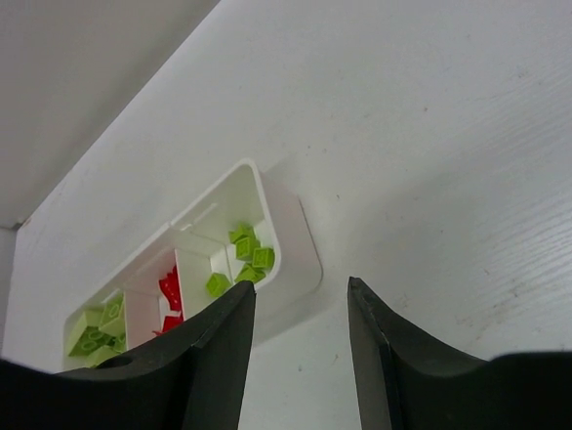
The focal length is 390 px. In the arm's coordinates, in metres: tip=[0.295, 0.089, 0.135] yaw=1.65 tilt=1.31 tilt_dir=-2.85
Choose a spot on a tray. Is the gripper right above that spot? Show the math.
Tray: at (293, 244)
Going straight down, the gripper lands at: (423, 320)
Error right in the picture ~ -0.068 m
Error up in the picture ~ 0.053 m
Picture right, in the arm's axes = (cos(yaw), sin(yaw)) = (cos(1.65), sin(1.65)) = (-0.079, 0.997)
Picture up, in the arm's axes = (-sin(yaw), cos(yaw)) = (-0.997, -0.079)
Move = error right * picture right + error up * picture up = -0.068 * (-0.079, 0.997) + 0.053 * (-0.997, -0.079) = (-0.047, -0.072) m
Target = tip + move = (0.295, 0.089) + (-0.047, -0.072) = (0.248, 0.017) m
Length of the move = sqrt((-0.047)**2 + (-0.072)**2) = 0.086 m
Lined up (within 0.02 m)? 0.086 >= 0.02, so no
